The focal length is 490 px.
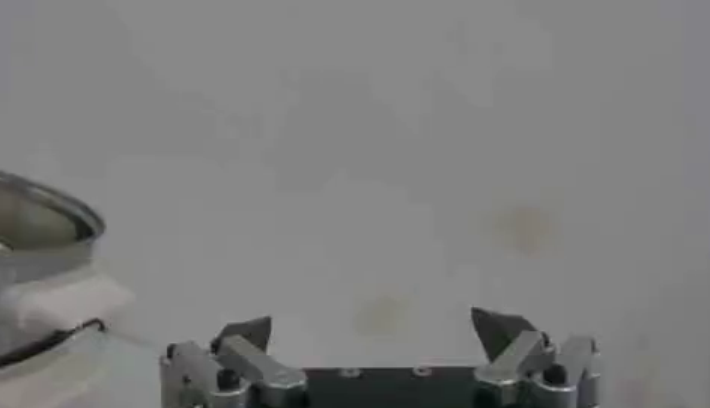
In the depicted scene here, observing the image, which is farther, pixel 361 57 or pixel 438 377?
pixel 361 57

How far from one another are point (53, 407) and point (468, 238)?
0.50 meters

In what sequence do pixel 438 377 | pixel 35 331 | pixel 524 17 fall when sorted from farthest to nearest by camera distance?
pixel 524 17, pixel 35 331, pixel 438 377

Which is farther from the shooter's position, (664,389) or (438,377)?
(664,389)

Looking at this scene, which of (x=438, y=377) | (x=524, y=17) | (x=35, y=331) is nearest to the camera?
(x=438, y=377)

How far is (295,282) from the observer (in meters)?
0.67

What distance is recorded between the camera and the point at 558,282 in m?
0.66

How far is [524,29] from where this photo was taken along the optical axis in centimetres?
63.6

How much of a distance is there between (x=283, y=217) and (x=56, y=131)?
0.34m

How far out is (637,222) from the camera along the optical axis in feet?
2.13

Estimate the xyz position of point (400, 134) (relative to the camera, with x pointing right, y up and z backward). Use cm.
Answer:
(6.1, 9.2, -65.3)

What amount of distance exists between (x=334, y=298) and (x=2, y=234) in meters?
0.39

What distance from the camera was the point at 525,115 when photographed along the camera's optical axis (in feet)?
2.11

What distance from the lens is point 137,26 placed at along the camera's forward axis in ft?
2.19

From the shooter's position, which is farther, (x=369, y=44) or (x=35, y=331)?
(x=369, y=44)

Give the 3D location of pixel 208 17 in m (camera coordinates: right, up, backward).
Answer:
(-0.198, 0.251, -0.658)

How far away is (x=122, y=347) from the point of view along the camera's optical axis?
2.138ft

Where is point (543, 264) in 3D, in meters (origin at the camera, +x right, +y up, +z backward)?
(0.253, -0.080, -0.657)

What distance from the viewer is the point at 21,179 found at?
0.46 metres

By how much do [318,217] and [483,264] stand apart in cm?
23.1

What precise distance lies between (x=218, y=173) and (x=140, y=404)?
299mm

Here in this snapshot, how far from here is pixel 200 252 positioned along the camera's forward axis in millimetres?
676

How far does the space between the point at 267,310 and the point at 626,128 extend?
53.7 centimetres
